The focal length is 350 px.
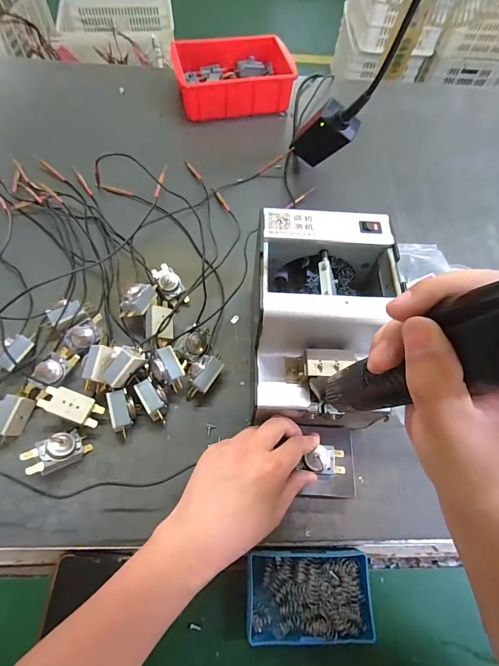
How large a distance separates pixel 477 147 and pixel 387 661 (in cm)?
75.9

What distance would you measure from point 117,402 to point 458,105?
2.690ft

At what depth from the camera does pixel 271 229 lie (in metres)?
0.322

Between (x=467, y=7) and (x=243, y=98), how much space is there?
57.48 inches

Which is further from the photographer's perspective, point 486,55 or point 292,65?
point 486,55

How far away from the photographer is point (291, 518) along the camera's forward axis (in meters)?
0.344

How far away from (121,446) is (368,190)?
0.505 m

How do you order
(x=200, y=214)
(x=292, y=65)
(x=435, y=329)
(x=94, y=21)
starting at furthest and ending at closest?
1. (x=94, y=21)
2. (x=292, y=65)
3. (x=200, y=214)
4. (x=435, y=329)

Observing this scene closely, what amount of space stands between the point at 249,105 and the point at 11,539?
0.692m

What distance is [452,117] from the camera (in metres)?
0.661

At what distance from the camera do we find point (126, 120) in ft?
2.101

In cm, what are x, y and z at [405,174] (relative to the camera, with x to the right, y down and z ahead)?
(25.9, -26.2, 57.4)

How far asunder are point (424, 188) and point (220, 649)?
0.652 m

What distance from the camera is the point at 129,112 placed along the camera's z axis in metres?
0.640

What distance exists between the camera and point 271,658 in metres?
0.320

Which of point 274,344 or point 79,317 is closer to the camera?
point 274,344

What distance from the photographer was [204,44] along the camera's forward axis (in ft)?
2.039

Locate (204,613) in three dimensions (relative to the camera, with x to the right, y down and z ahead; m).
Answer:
(-0.043, 0.268, 0.331)

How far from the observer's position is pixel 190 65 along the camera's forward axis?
2.073 feet

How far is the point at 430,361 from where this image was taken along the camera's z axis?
0.472ft

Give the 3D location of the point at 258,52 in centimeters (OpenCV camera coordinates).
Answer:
(1.7, -51.8, 64.1)

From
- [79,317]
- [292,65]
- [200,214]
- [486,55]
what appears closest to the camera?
[79,317]

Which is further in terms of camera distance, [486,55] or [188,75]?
[486,55]
